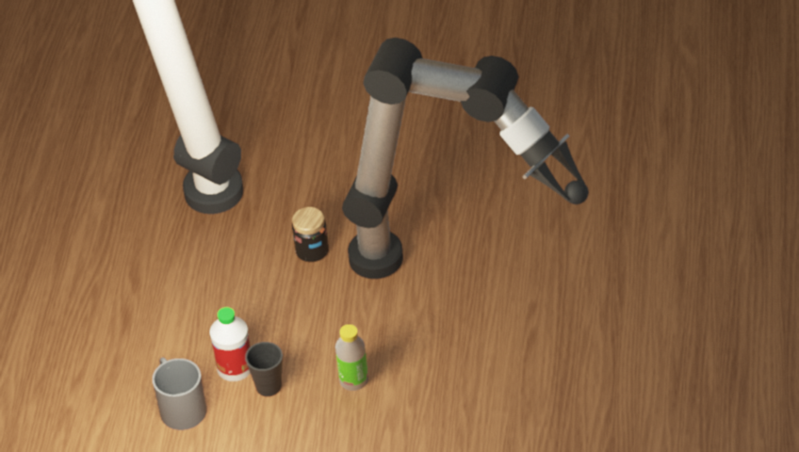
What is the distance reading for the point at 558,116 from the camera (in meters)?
4.46

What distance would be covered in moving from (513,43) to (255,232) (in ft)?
2.34

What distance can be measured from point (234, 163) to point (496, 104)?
26.07 inches

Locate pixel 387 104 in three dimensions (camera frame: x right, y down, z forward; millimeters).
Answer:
(-20, -209, 3842)

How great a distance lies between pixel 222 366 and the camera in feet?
13.22

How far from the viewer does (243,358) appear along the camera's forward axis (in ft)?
13.18

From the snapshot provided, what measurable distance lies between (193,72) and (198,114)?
10.4 cm

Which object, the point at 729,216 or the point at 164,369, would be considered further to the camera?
the point at 729,216

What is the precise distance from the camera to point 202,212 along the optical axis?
14.211ft

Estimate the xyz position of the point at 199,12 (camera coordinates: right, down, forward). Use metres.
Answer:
(-0.423, -0.450, 4.734)

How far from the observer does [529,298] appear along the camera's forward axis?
13.604 feet

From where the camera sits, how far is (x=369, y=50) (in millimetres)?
4626

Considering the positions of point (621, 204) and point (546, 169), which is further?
point (621, 204)

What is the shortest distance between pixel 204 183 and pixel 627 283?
83.2 centimetres

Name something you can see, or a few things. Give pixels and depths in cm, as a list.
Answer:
- cup (265, 367): 403.4 cm
- ball (577, 192): 388.3 cm

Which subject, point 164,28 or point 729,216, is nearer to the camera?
point 164,28

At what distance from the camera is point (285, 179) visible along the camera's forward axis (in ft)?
14.40

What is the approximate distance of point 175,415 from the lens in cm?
395.2
